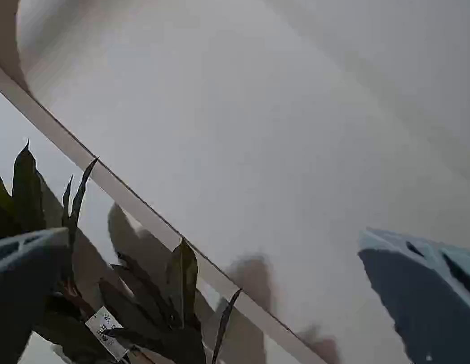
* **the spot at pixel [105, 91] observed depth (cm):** 145.4
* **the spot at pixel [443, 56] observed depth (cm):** 124.6
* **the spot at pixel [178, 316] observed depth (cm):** 123.8
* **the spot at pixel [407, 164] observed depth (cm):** 145.3
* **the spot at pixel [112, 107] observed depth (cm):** 145.9
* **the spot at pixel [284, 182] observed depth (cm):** 147.2
